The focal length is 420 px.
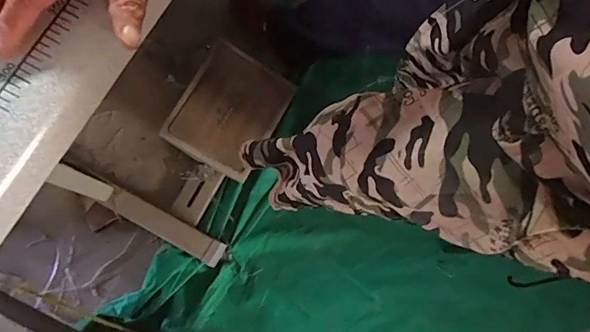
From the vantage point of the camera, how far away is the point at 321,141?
20.56 inches

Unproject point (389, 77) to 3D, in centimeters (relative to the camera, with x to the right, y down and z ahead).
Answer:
(23.6, -22.1, 103.6)

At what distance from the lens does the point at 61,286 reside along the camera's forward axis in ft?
2.985

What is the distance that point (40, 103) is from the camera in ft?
0.838

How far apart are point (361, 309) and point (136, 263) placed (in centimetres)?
51.3

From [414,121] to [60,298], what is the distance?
0.835 meters

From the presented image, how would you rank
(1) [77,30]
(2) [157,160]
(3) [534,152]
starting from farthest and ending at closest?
(2) [157,160]
(3) [534,152]
(1) [77,30]

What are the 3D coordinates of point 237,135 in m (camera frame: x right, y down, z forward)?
(-0.131, -0.070, 0.950)

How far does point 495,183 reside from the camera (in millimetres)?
435

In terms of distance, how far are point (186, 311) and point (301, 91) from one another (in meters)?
0.557

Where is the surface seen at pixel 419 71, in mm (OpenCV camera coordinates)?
(211, -160, 702)

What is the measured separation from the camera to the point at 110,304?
2.794 feet

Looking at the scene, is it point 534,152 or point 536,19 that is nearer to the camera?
point 536,19

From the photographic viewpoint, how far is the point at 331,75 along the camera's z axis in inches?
39.93

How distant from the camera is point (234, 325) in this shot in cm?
88.4

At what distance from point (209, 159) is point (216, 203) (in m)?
0.101

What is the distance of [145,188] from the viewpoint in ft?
3.139

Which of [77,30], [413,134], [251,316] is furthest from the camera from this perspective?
[251,316]

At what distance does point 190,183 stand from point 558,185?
742 millimetres

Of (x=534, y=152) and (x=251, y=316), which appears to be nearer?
(x=534, y=152)

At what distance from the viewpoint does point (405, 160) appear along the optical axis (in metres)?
0.477

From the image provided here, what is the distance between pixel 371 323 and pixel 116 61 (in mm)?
789
